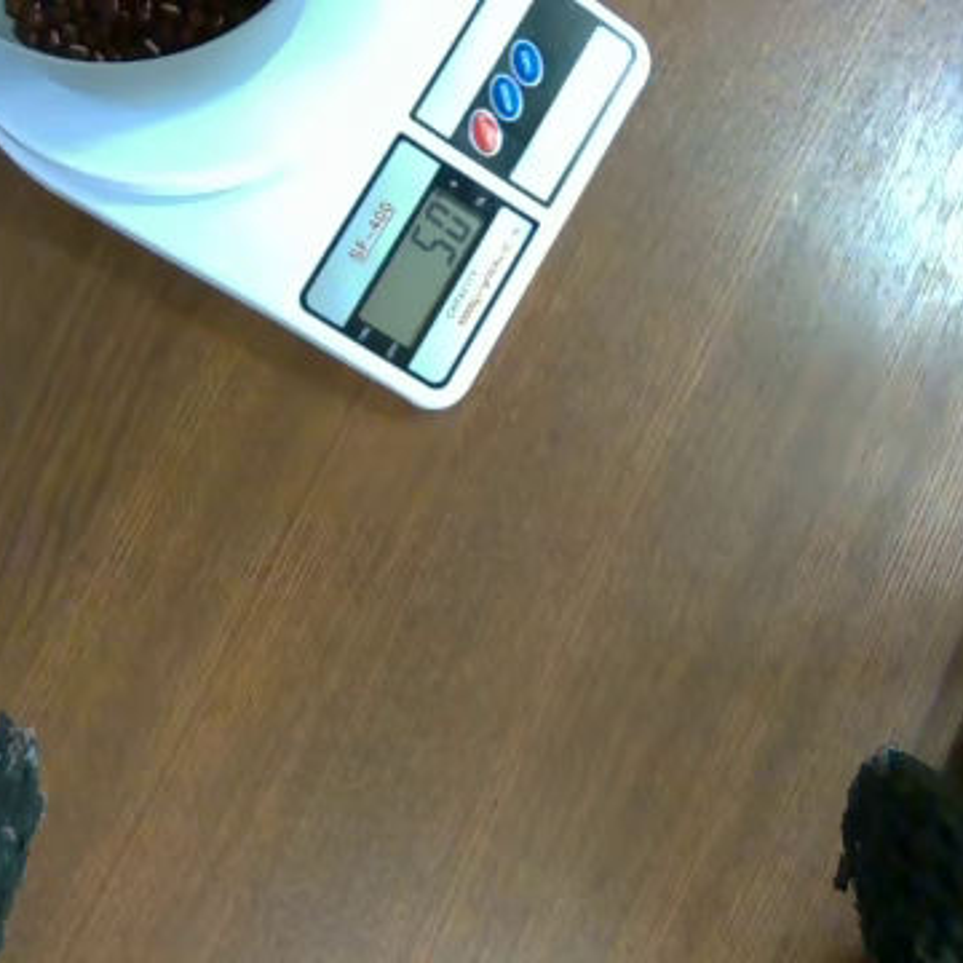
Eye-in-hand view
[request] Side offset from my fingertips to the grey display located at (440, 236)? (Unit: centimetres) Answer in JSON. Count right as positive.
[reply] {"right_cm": -0.5}
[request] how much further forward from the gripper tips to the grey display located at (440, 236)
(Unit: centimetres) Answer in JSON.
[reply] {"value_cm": 22.5}
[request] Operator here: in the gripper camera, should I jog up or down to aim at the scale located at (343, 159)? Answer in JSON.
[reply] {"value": "up"}
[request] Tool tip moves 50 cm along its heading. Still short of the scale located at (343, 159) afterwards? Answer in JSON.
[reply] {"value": false}
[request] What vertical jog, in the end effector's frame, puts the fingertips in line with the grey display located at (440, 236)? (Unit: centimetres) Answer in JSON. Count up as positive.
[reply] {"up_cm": 1.9}
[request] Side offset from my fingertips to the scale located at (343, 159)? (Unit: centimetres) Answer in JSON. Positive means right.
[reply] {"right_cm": -3.7}
